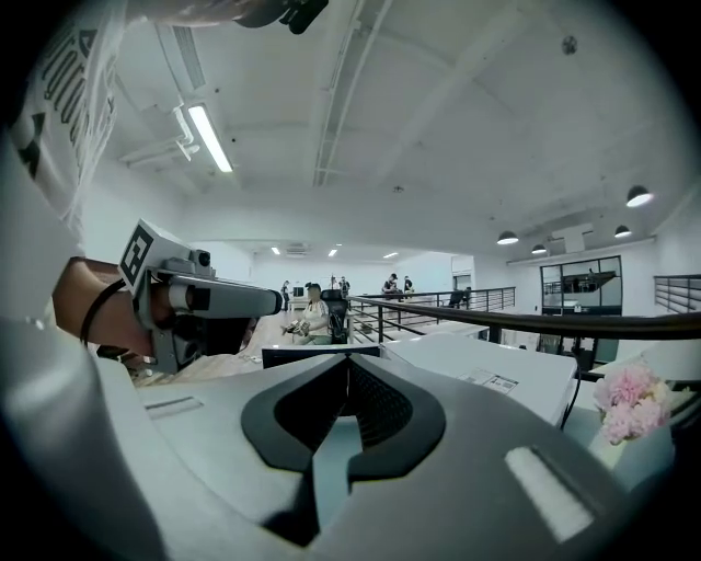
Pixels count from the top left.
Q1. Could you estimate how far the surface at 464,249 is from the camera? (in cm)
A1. approx. 435.3 cm

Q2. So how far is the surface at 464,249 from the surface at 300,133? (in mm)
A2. approx. 4976 mm

